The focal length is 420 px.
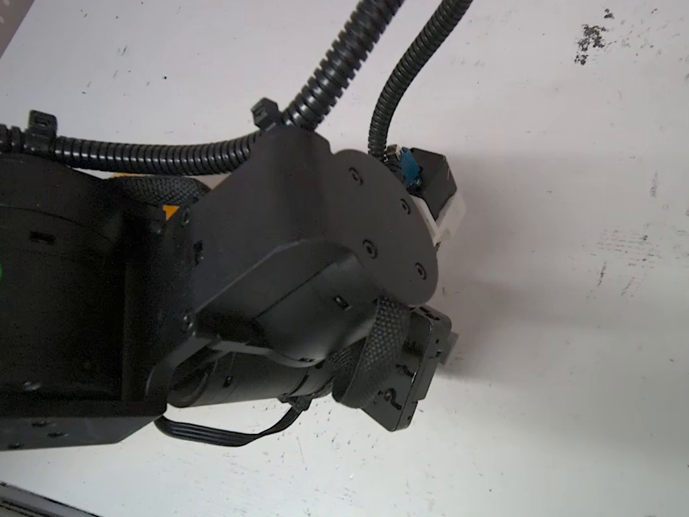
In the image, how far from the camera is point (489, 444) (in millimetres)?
289

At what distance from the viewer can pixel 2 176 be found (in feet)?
0.50

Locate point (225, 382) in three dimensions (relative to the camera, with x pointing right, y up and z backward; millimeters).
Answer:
(-45, -46, -175)

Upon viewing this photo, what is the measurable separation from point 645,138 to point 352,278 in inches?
13.38

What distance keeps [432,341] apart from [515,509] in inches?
5.72

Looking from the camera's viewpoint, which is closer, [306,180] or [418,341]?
[306,180]

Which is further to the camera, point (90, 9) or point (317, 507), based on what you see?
point (90, 9)

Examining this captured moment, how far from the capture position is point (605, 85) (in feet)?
1.20

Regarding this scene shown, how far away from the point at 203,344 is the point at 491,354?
0.24m

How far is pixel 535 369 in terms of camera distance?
0.30 meters

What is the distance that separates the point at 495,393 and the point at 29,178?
0.28 metres

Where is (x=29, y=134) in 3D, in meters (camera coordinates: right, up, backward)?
(-0.108, 0.040, -0.179)

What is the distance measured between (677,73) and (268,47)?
44.1cm

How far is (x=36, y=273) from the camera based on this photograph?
0.466 feet

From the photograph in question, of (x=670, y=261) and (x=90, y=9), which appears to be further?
(x=90, y=9)

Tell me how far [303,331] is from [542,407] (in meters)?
0.22

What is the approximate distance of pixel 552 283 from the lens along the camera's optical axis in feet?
1.04

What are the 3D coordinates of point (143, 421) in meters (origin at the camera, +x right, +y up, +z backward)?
(-0.064, -0.051, -0.149)

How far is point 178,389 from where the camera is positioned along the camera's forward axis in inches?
6.78

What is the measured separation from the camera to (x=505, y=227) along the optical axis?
350mm

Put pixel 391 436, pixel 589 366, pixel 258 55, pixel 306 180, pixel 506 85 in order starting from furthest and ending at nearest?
pixel 258 55 → pixel 506 85 → pixel 391 436 → pixel 589 366 → pixel 306 180

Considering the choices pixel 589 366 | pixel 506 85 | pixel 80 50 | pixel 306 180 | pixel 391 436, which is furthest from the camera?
pixel 80 50

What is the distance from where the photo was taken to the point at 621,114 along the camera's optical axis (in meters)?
0.35
